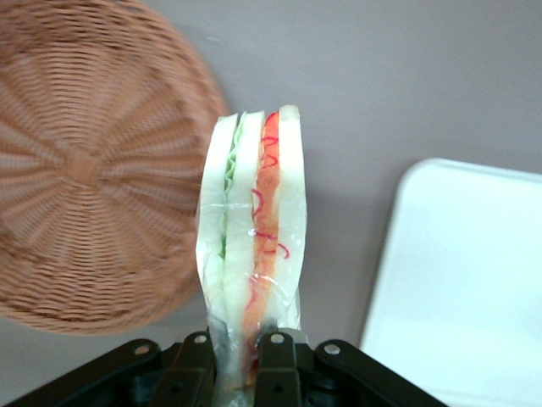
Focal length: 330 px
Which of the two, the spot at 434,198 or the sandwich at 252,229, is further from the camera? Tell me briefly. The spot at 434,198, I'd say.
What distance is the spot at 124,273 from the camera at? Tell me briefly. Somewhere near 13 inches.
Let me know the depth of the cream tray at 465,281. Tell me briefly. 13 inches.
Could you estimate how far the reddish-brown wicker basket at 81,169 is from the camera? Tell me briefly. Close to 12 inches.
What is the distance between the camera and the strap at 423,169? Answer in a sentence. I can't spot any strap.
